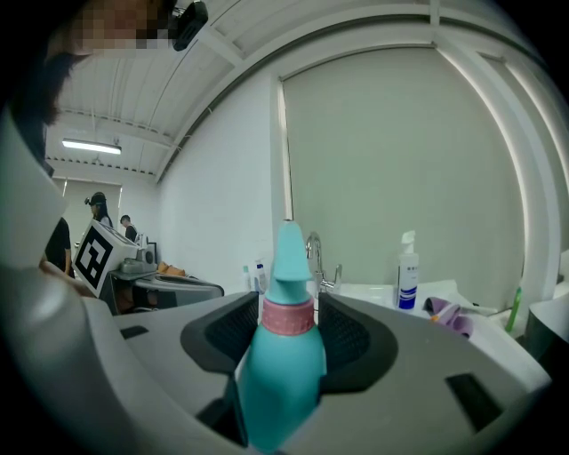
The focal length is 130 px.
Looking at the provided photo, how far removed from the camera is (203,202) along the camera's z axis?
1.16m

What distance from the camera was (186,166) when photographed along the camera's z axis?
1614 millimetres

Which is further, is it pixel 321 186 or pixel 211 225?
pixel 211 225

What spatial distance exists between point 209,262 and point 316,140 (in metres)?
1.26

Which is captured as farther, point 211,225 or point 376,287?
point 211,225

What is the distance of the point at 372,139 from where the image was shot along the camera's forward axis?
1.927ft

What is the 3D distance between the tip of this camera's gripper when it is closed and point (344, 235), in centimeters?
65.4

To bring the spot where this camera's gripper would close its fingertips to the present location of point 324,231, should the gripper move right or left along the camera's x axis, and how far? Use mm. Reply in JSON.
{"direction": "right", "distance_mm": 227}

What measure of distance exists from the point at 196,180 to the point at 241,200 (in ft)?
3.00

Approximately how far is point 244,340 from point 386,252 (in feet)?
2.35

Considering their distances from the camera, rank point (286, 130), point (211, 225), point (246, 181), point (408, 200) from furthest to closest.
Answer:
1. point (211, 225)
2. point (286, 130)
3. point (246, 181)
4. point (408, 200)

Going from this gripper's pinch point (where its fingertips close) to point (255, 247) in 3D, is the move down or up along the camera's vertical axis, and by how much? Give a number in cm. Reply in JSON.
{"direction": "down", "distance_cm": 6.1}

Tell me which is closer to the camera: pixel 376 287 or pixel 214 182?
pixel 376 287

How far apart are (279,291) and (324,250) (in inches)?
27.61

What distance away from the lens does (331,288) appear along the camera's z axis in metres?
0.43

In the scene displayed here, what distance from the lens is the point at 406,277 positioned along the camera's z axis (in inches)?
11.72

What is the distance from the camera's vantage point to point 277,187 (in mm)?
773

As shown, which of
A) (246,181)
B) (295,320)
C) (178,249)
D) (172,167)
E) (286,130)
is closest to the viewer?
(295,320)

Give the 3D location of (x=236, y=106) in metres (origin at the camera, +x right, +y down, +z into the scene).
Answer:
(-0.490, -1.199, 1.010)

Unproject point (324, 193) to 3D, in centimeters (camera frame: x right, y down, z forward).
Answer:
(22.4, -19.6, 73.9)

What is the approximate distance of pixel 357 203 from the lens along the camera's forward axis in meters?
0.64

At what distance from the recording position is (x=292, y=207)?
849 millimetres

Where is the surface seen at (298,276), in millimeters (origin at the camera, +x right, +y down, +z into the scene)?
(7, 27, 71)

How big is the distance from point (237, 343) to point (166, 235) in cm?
305.3

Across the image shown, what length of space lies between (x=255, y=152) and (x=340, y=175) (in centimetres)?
54.4

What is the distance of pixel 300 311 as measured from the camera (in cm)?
7.2

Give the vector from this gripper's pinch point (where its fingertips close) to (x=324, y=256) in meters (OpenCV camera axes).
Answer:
(0.228, 0.110, 0.625)
